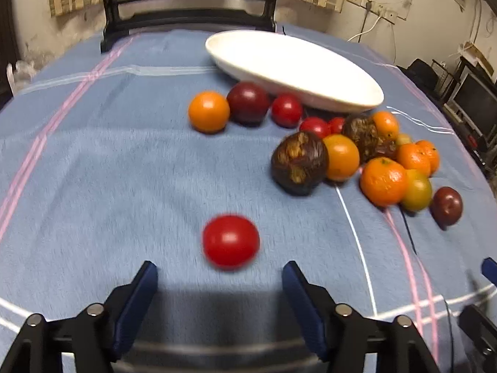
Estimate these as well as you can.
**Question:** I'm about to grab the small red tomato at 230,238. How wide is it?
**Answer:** approx. 2.9 cm

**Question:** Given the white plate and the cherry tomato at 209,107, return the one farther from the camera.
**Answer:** the white plate

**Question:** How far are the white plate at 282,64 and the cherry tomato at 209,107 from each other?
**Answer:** approx. 21.0 cm

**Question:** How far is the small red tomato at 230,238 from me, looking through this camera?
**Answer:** approx. 10.8 cm

